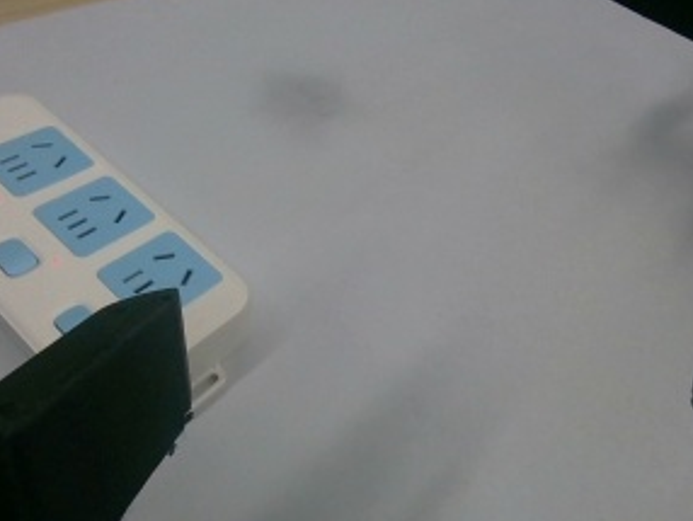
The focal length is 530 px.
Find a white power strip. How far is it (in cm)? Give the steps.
Position in the image: (39, 221)
Edge pixels: (3, 318), (125, 177)
Size in the image = sqrt((125 - 3)^2 + (318 - 177)^2) = 186 px
Actual size ≈ 7.6 cm
Depth = focal length * actual size / size in the image = 530 * 7.6 / 186 = 21.7 cm
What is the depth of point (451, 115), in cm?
35.7
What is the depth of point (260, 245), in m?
0.259
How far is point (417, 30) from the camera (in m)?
0.417
